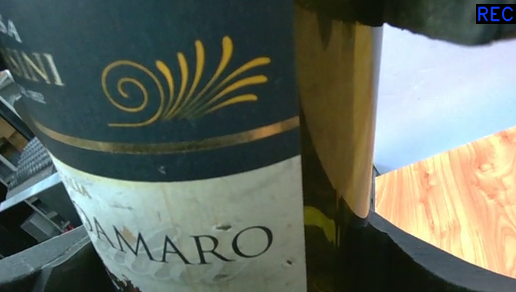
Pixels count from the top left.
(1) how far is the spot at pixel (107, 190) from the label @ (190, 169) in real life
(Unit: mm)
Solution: 16
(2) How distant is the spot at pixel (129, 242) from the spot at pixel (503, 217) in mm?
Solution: 492
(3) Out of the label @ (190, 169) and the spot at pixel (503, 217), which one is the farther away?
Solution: spot at pixel (503, 217)
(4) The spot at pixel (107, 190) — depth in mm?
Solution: 65
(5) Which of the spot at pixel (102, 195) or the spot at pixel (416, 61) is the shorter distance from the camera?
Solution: spot at pixel (102, 195)
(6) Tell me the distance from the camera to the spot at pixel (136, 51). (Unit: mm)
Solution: 52
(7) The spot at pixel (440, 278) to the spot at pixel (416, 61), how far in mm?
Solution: 565
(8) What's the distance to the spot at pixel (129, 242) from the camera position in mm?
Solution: 70
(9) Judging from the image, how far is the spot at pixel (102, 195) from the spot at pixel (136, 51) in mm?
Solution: 28
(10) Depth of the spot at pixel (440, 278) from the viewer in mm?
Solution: 71
